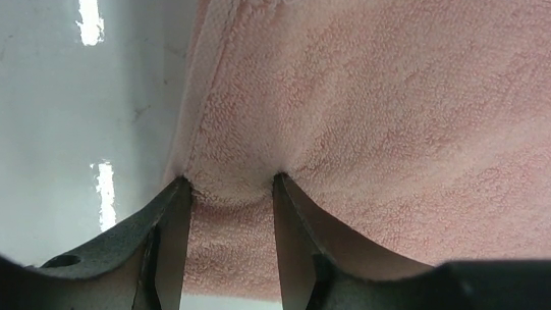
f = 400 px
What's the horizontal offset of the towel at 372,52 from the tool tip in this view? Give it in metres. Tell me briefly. Should be 0.044m right.
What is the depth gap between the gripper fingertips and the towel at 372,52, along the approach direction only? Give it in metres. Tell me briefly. 0.015m more.
